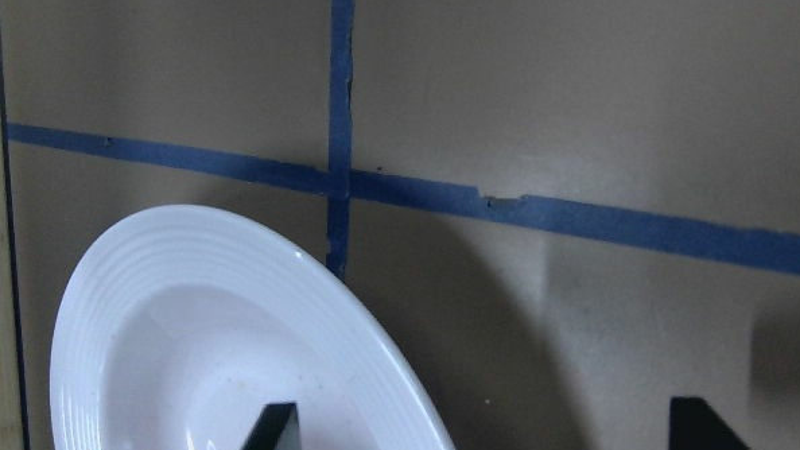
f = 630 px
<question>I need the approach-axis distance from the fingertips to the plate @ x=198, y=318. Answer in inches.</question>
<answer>Close to 3.1 in.</answer>
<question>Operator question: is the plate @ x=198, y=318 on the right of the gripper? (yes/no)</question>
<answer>No.</answer>
